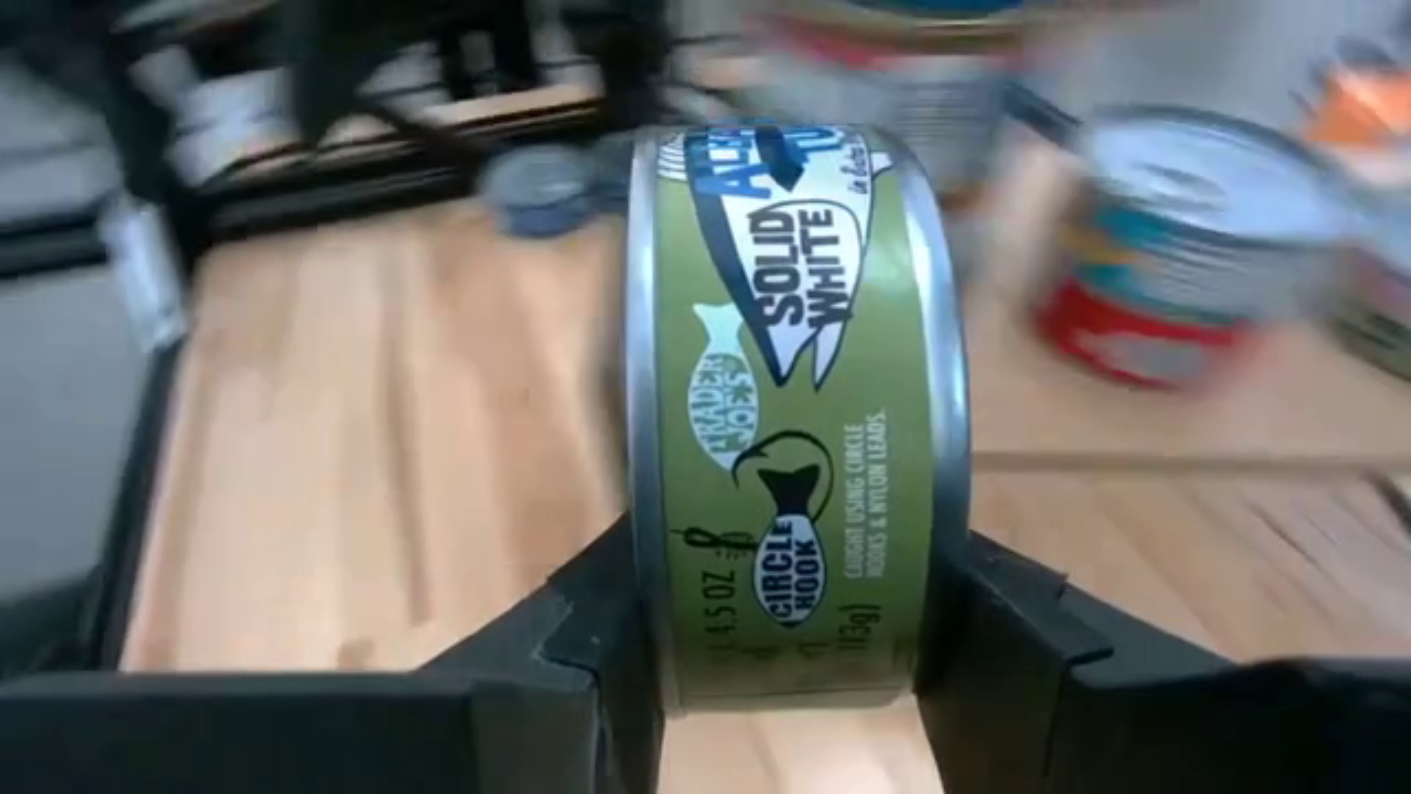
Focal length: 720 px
What's your best estimate of how long the tin is, in cm? -> 7.4 cm.
camera to the tin distance pls
[cm] -> 7.7 cm.
Test: the tin width greater than 1.7 cm? Return a boolean. -> True
